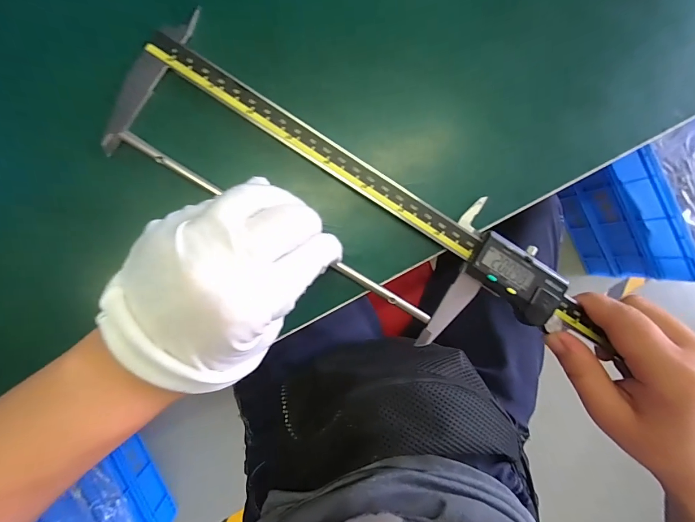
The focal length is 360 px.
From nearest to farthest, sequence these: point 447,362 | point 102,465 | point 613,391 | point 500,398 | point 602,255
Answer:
1. point 613,391
2. point 447,362
3. point 500,398
4. point 102,465
5. point 602,255

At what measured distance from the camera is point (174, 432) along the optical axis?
925 mm

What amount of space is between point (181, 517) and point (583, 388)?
104.7 cm

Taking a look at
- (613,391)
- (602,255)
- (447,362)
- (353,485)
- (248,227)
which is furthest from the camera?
(602,255)

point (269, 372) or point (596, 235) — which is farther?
point (596, 235)

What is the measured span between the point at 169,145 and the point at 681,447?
1.069 feet

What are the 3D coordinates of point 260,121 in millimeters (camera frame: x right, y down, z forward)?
(-49, -80, 205)

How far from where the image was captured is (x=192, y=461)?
941 mm

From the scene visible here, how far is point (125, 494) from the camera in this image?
2.405ft

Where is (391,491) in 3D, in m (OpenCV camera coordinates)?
(0.034, 0.179, 0.275)

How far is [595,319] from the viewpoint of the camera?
207mm

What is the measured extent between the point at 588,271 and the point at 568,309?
92.0 cm

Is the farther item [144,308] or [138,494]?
[138,494]

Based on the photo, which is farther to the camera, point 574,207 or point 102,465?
point 574,207

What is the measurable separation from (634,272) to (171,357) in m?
1.023

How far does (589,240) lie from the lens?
36.02 inches

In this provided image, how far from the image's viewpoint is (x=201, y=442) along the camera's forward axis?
0.963 metres

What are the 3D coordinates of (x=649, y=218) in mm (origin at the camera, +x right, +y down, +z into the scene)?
(645, -91, 737)

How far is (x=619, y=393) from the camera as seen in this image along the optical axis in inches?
7.77

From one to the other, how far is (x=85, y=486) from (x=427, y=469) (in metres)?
0.699

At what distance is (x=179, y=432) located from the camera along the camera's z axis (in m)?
0.932

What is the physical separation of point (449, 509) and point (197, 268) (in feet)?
0.831

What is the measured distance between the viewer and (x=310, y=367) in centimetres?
36.3
